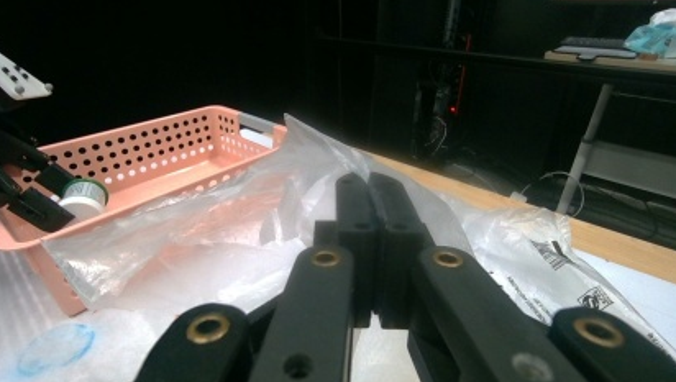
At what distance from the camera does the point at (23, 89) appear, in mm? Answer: ~272 millimetres
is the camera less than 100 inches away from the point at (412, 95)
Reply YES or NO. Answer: YES
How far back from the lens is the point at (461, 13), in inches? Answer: ~74.0 inches
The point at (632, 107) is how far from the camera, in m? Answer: ~1.308 metres
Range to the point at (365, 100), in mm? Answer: ~1623 millimetres
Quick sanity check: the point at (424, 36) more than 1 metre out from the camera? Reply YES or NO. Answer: YES
